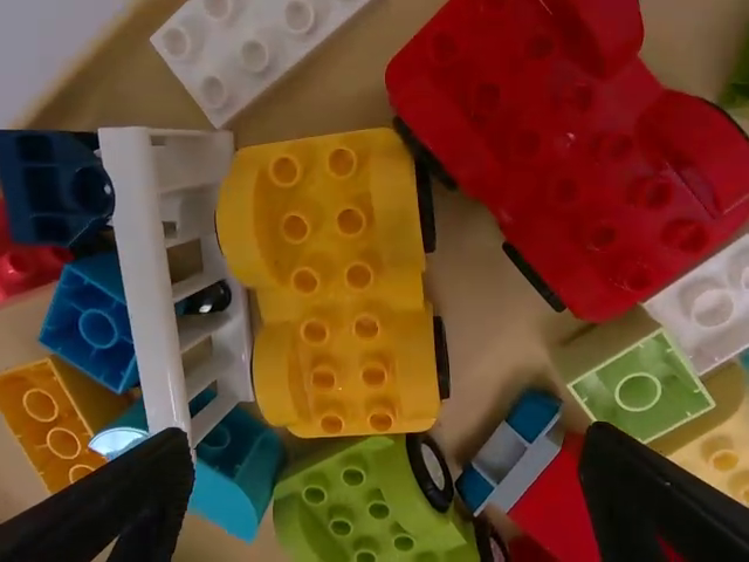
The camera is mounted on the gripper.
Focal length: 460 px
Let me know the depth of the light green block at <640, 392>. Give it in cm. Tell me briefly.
I'd estimate 13.7cm.
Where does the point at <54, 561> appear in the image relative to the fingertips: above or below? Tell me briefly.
The point at <54, 561> appears below the fingertips in the image.
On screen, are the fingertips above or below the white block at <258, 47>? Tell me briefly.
The fingertips appear below the white block at <258, 47> in the photo.
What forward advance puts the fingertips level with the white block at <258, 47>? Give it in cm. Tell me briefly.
8.5cm in the pointing direction.
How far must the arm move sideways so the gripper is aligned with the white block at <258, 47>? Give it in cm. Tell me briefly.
Something like 3.9cm to the left.
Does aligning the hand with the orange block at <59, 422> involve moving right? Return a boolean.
false
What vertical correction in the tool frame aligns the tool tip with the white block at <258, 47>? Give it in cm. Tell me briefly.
Shift 7.7cm up to line up.
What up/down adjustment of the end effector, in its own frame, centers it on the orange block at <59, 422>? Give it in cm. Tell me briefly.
Move 4.5cm down.
